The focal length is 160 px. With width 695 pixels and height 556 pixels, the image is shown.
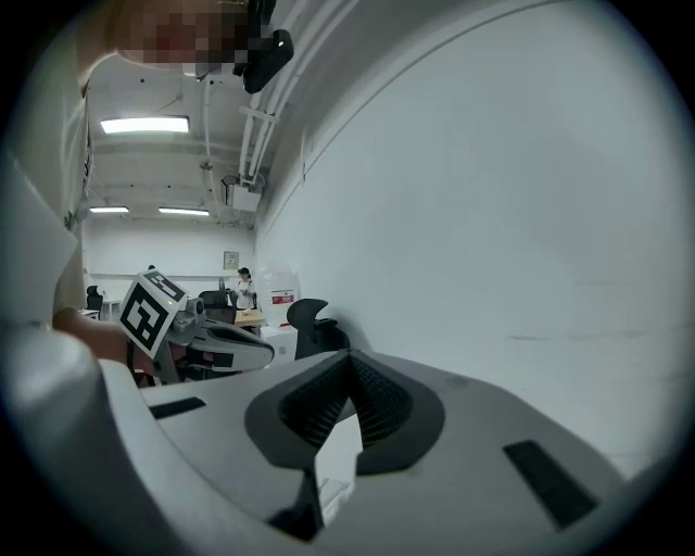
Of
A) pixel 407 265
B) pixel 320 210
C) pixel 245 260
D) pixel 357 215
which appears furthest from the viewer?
pixel 245 260

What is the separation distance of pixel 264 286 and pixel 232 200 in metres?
2.82

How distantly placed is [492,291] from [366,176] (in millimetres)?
650

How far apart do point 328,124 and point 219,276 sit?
5.55 m

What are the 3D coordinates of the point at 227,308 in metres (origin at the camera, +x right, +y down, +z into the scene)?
(-1.273, 0.365, 1.454)

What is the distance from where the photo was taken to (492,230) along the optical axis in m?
0.31

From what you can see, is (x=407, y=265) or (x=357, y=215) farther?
(x=357, y=215)

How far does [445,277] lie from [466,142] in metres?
0.39

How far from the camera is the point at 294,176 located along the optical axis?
1.60m

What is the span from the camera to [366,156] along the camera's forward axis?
0.67 m

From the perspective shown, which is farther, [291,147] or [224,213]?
[224,213]

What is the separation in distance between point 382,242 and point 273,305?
1.05 meters

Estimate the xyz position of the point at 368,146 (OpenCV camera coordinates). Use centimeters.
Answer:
(8.7, -59.6, 64.8)

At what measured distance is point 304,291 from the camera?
4.108ft

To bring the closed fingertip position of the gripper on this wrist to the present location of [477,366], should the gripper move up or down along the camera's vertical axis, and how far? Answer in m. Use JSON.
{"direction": "down", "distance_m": 0.183}

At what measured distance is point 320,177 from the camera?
104.2cm

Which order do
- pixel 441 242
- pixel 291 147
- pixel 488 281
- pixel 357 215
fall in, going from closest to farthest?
pixel 488 281
pixel 441 242
pixel 357 215
pixel 291 147

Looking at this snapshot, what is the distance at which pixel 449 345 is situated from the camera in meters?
0.39

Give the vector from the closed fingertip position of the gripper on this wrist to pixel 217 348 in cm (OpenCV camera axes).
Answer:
(-14.0, 2.9, 3.7)

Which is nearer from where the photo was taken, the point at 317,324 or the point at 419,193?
the point at 419,193

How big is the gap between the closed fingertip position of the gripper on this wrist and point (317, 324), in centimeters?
70.4

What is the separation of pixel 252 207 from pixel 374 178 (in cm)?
352.5

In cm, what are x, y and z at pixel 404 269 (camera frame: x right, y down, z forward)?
(17.9, -1.3, 52.2)

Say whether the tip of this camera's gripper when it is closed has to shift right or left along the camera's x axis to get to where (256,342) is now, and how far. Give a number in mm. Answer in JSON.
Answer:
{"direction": "left", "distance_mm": 123}

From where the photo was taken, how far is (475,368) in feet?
1.07

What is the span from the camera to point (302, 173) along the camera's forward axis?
1329mm

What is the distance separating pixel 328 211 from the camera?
947 millimetres
